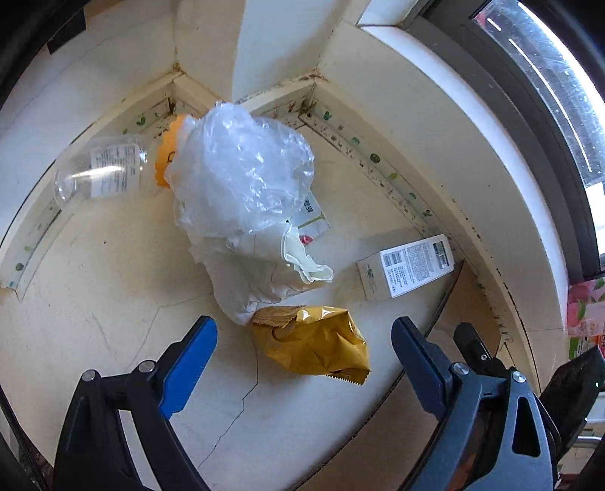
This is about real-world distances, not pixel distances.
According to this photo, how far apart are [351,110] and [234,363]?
0.221 metres

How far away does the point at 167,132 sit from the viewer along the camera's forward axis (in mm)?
116

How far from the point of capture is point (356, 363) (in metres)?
0.117

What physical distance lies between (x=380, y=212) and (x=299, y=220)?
0.078 meters

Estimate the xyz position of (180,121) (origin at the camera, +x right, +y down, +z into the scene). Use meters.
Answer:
(-0.079, -0.088, 0.119)

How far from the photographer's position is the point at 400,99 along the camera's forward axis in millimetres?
139

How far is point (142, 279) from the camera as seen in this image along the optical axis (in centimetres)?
13.8

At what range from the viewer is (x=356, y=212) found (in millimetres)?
194

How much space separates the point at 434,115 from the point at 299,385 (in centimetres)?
22.6

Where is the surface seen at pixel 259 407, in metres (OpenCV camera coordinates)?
(-0.030, 0.109, 0.140)

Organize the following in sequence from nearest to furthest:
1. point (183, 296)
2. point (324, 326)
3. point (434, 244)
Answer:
point (324, 326) → point (183, 296) → point (434, 244)

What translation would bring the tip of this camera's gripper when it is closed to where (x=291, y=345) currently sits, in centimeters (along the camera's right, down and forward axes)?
(-0.5, 1.6, -0.6)

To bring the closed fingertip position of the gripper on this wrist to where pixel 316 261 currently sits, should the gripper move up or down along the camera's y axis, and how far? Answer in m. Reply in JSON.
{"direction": "up", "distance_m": 0.031}

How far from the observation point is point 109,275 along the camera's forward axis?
0.130 m

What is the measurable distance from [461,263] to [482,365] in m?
0.120

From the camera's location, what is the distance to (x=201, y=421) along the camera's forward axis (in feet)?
0.414

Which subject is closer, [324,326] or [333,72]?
[324,326]

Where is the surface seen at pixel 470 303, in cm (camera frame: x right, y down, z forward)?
(18.5, 5.2, 20.2)

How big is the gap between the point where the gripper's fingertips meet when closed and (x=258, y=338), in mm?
35

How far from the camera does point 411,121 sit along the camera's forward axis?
0.486 feet

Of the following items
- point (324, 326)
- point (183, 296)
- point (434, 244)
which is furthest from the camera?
point (434, 244)

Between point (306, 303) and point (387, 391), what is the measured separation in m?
0.108

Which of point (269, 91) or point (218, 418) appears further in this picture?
point (269, 91)

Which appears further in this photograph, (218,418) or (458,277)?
(458,277)

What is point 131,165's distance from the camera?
0.148m

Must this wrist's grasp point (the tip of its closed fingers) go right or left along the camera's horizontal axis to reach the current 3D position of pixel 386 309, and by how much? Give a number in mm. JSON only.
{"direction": "right", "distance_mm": 71}

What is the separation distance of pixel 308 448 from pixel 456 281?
209 mm
